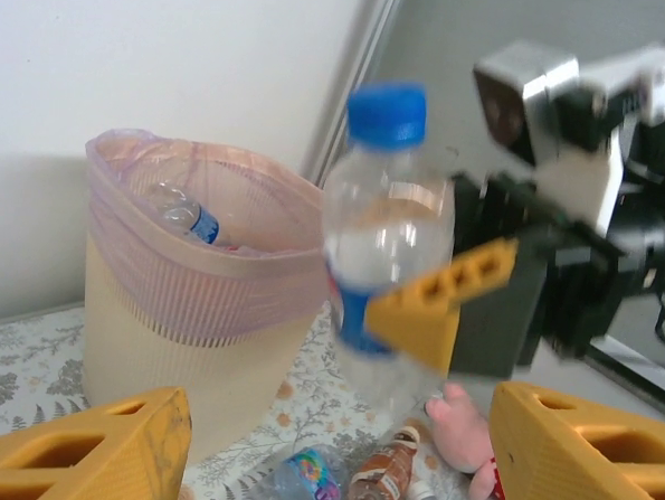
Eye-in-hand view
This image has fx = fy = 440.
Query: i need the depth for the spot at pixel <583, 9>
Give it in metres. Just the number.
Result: 0.663
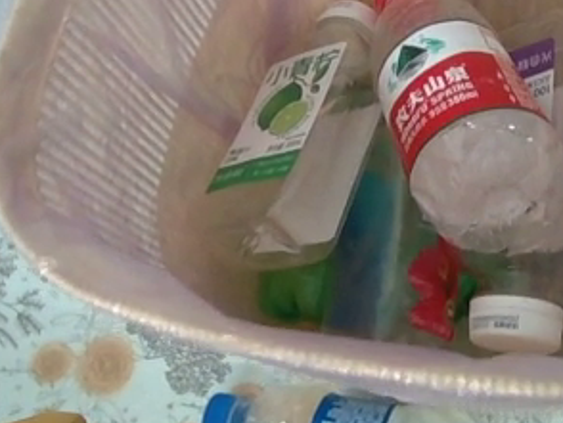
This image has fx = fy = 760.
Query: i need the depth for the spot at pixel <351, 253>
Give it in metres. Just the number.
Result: 0.369
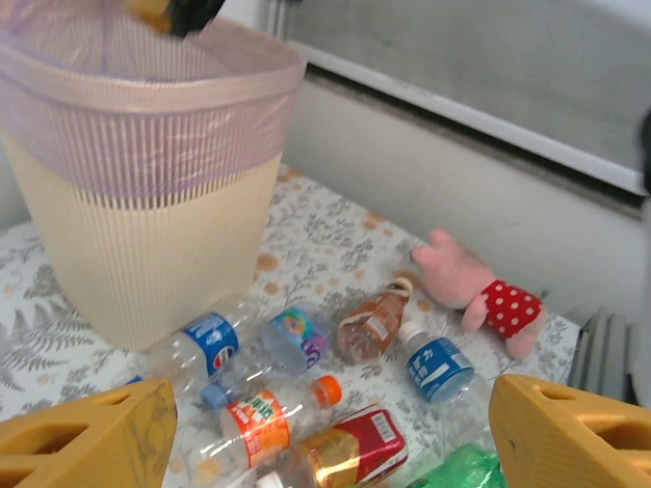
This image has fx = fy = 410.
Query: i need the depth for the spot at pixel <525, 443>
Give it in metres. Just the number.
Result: 0.078
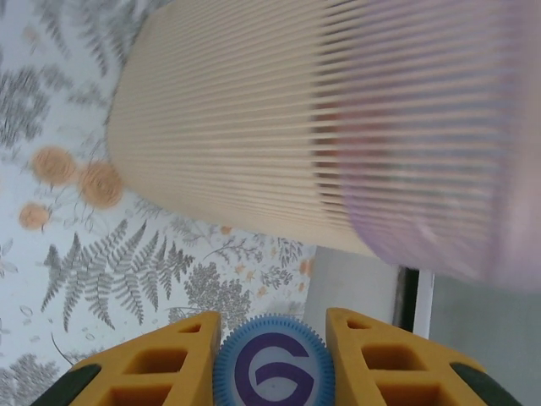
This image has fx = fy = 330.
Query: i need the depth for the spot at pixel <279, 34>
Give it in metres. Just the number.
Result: 0.185
